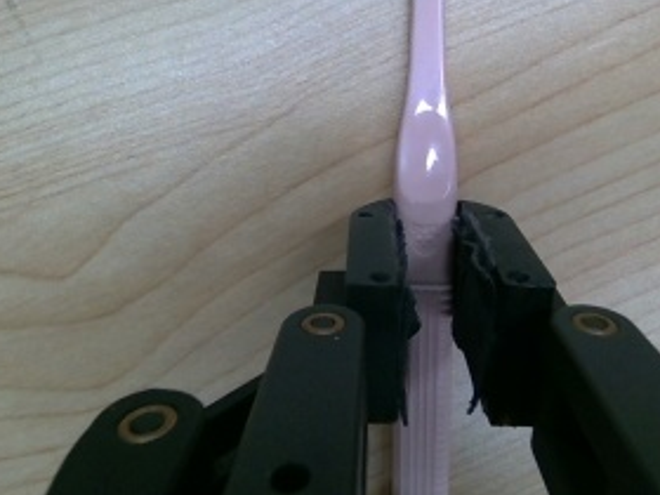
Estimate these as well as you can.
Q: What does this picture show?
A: A black gripper has its jaws on either side of a slim, glossy pink plastic object lying over a pale wood-grain surface.
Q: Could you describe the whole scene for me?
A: The view looks down on a light surface with a wavy wood grain. A black mechanical gripper with brass-coloured rings at its joints reaches in from the bottom. Between its jaws is a long pink plastic object with a shiny, rounded section and a ridged part nearer the camera.
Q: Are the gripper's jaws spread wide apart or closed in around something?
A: The jaws are closed in around a slim pink object.
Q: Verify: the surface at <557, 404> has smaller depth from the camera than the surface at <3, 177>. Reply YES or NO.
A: YES
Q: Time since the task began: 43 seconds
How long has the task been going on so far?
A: The task has been going on for 43 seconds.
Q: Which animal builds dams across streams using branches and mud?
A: A beaver
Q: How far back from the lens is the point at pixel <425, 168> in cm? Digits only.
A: 8.9
